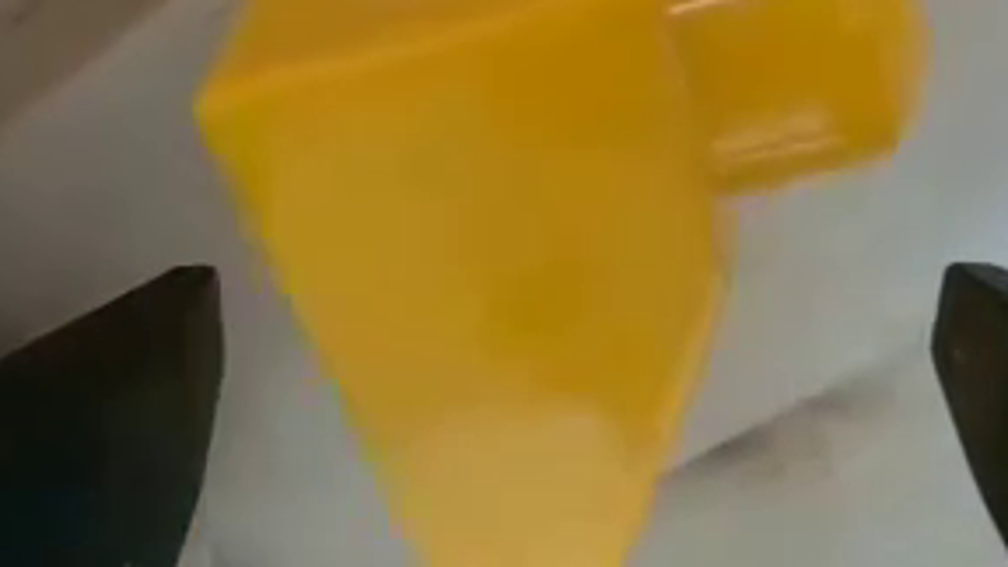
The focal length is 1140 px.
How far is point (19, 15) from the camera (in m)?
0.12
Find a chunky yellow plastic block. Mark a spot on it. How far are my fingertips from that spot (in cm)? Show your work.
Where the fingertips would meet: pixel (598, 321), depth ≈ 11.0 cm
Chunky yellow plastic block: pixel (523, 71), depth ≈ 8.7 cm
Ahead = object depth - fingertip depth = 8.7 - 11.0 = -2.3 cm
Right of the fingertips ≈ -0.8 cm
Down from the fingertips ≈ -2.3 cm
Distance = sqrt(ahead^2 + right^2 + down^2) = sqrt((-2.3)^2 + (-0.8)^2 + (-2.3)^2) = 3.3 cm
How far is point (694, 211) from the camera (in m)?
0.09
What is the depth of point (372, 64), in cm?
8.7
